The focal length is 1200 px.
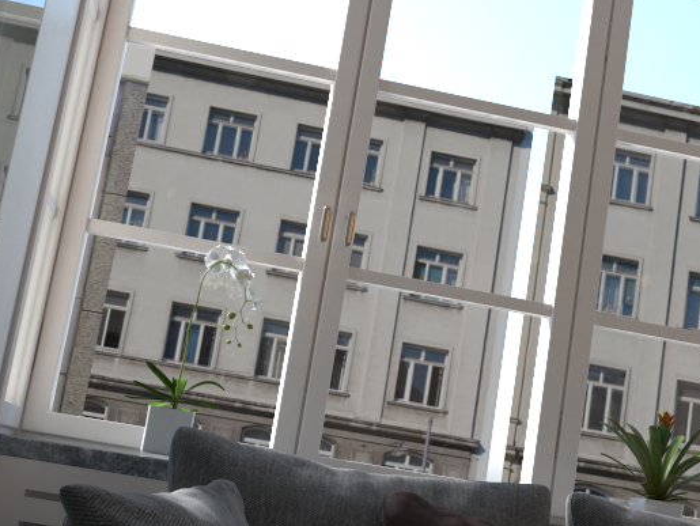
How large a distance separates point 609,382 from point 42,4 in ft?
172

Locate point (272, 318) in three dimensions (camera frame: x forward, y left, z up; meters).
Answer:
(59.41, 3.82, -2.75)

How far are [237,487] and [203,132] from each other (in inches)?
2344

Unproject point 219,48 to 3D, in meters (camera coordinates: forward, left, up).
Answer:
(3.24, 0.35, 0.58)

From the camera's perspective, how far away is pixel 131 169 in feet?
198

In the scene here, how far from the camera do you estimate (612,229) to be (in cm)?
5395

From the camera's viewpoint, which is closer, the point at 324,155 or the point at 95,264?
the point at 324,155

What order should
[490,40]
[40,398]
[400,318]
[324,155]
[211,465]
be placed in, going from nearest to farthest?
[211,465], [40,398], [324,155], [490,40], [400,318]

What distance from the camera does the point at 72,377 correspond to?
58831 mm

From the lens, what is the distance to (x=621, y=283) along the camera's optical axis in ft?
175

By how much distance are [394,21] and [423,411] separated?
30.5 metres

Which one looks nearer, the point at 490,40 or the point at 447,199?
the point at 490,40

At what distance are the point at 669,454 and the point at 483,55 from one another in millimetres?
26508

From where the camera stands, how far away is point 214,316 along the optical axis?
59843 millimetres

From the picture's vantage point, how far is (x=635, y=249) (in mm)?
53472

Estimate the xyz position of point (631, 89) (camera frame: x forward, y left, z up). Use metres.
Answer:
(27.64, -6.49, 4.01)

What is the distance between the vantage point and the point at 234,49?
3.24m

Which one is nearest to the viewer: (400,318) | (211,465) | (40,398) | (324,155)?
(211,465)

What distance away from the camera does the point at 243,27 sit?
30.3 meters

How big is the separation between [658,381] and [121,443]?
51.2m

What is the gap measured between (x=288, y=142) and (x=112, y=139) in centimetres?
886

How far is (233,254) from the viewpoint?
298 centimetres
